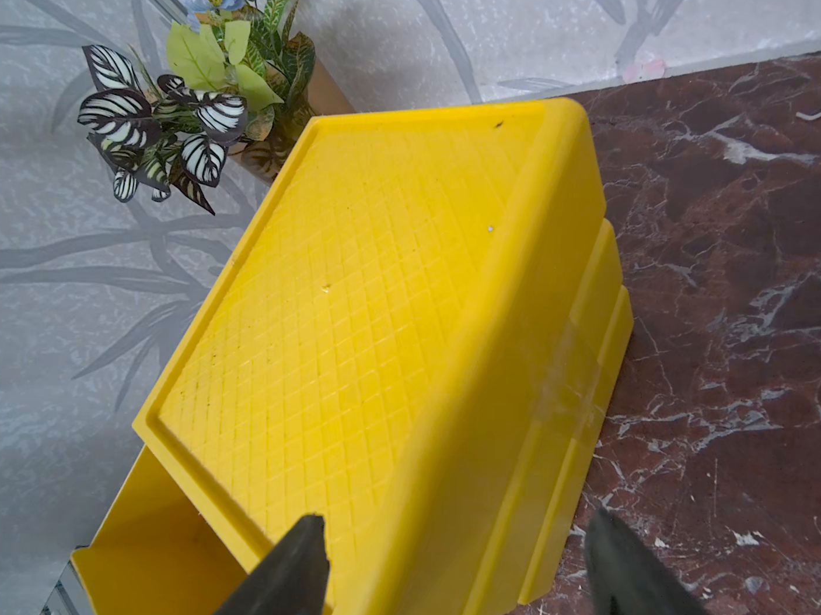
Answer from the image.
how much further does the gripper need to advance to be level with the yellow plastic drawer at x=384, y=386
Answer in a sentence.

In the pointing direction, the distance still to close between the jaws and the yellow plastic drawer at x=384, y=386 is 5.8 cm.

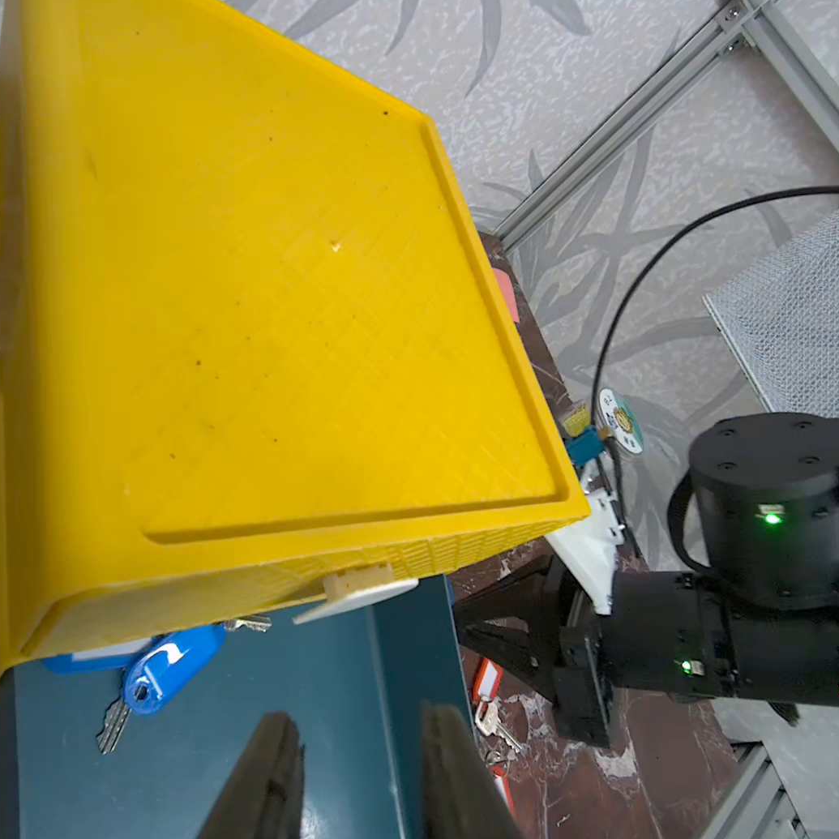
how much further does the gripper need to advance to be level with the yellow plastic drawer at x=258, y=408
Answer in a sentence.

In the pointing direction, the distance still to close between the jaws and the yellow plastic drawer is 6.7 cm.

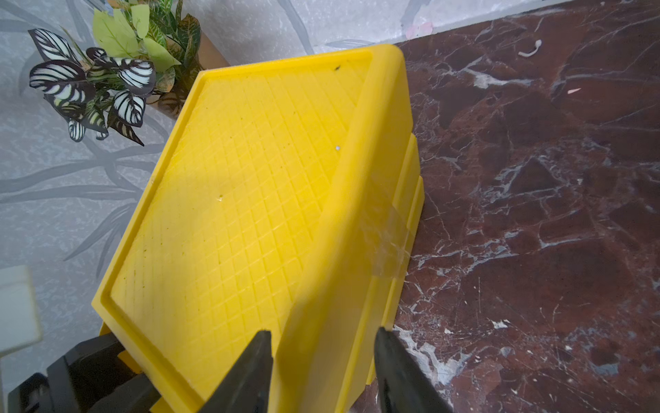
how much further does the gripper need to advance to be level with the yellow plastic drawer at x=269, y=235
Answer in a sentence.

In the pointing direction, the distance still to close between the jaws and the yellow plastic drawer is 4.4 cm.

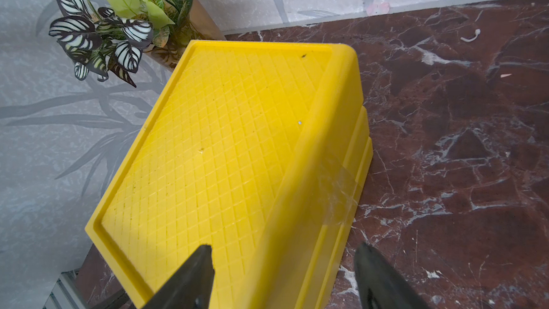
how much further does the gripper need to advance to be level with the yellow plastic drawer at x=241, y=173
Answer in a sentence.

In the pointing direction, the distance still to close between the jaws and the yellow plastic drawer is 5.5 cm.

